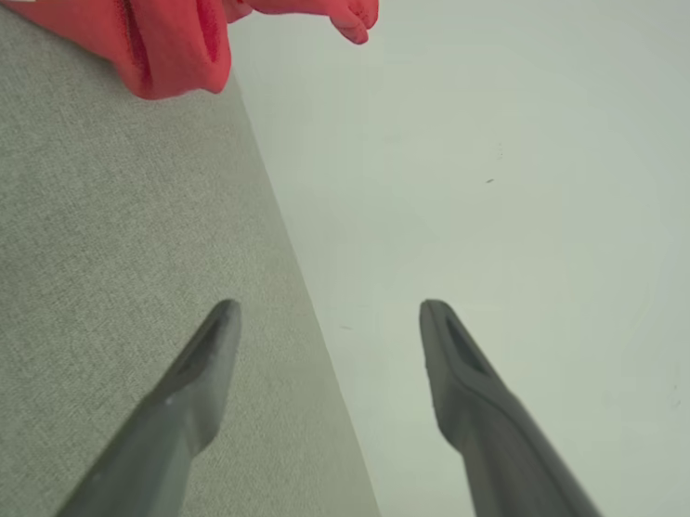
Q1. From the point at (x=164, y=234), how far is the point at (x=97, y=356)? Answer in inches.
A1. 2.9 in

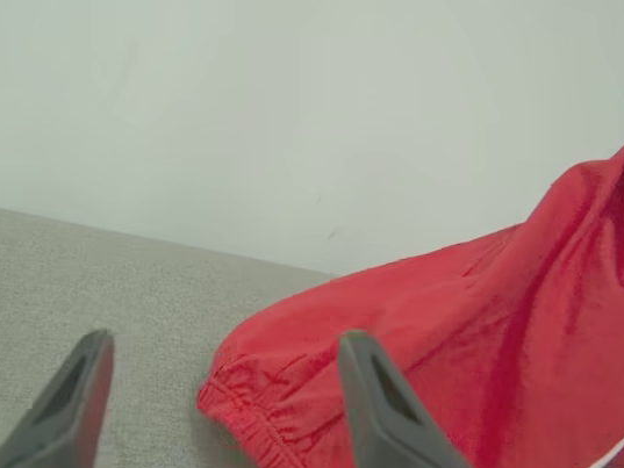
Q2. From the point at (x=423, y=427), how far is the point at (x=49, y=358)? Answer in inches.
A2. 9.4 in

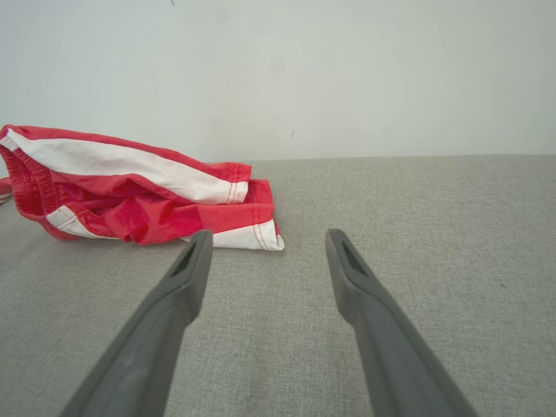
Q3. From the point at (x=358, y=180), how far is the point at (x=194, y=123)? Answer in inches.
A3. 14.8 in

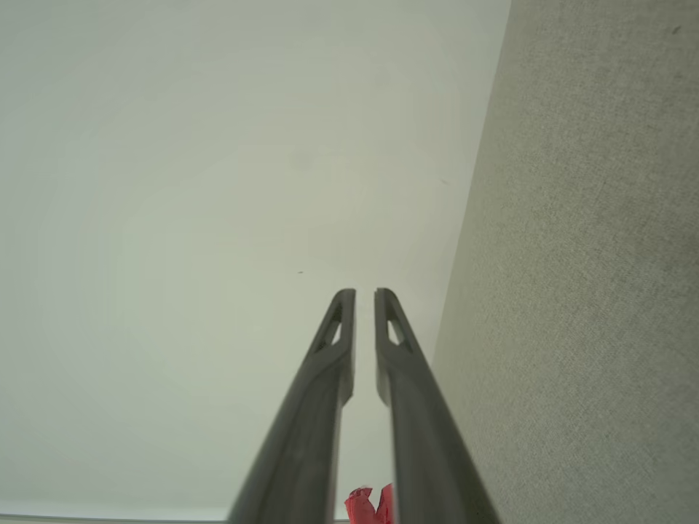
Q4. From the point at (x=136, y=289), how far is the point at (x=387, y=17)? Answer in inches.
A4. 25.2 in

